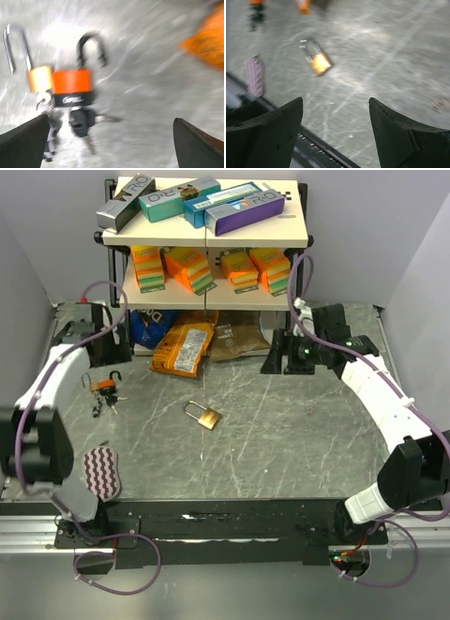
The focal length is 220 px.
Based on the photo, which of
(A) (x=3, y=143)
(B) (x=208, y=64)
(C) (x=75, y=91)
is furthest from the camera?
(B) (x=208, y=64)

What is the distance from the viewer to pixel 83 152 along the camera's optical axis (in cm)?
29.2

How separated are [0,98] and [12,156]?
0.668ft

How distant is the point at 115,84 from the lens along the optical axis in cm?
27.9

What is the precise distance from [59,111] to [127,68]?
0.101 meters

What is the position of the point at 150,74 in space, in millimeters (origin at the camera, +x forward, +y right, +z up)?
(278, 48, 12)

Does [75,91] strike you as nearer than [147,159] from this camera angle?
Yes

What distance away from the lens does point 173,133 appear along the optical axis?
0.289m

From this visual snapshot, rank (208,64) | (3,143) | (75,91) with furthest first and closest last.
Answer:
1. (208,64)
2. (75,91)
3. (3,143)

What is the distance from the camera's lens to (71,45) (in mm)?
272

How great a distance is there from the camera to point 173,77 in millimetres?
279

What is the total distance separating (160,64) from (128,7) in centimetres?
7.8

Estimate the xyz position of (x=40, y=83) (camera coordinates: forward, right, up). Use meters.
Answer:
(0.265, -0.083, 0.001)

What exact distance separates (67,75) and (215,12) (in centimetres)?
17.4

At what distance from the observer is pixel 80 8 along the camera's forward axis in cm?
26.6

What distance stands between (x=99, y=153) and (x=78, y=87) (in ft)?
0.320

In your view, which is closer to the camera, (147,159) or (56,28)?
(56,28)

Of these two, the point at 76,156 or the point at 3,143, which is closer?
the point at 3,143

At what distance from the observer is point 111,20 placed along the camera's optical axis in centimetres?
26.9

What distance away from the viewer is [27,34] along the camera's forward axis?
0.270 meters

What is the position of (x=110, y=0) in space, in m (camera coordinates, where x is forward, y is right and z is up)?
(0.266, -0.002, 0.097)

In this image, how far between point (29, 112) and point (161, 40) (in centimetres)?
18.7

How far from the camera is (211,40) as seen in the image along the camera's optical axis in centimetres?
23.9
